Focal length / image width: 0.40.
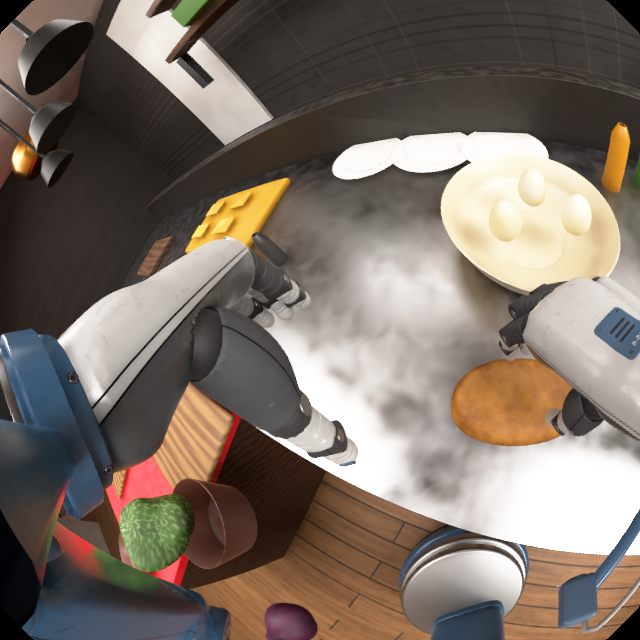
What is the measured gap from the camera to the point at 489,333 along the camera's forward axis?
14.57 inches

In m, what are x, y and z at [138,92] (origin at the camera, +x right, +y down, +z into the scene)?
(-1.973, -2.473, 1.513)

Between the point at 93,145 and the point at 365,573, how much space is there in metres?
5.137

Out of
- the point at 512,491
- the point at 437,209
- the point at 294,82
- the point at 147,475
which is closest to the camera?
the point at 512,491

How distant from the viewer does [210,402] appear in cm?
71.1

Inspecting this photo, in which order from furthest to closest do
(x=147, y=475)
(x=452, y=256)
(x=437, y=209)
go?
(x=147, y=475) → (x=437, y=209) → (x=452, y=256)

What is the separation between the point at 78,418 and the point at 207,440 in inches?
29.17

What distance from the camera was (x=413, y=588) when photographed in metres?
0.584

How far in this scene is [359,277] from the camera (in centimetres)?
55.9

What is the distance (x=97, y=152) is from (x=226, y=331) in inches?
167.72

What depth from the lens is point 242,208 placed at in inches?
38.36

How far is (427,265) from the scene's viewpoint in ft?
1.588

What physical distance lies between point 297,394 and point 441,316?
1.244 feet

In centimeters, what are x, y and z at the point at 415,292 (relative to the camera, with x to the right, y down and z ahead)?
(18.4, -5.3, 47.5)

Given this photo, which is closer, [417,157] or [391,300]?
[391,300]

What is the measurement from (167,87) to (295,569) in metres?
4.020

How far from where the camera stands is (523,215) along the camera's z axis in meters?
0.396

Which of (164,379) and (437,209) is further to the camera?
(437,209)

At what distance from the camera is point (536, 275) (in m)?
0.340

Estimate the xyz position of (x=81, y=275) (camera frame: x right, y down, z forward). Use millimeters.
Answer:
(-3174, -592, 2371)

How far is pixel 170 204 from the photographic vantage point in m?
1.771

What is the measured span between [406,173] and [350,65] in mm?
1344

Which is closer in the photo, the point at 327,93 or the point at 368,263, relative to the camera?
the point at 368,263
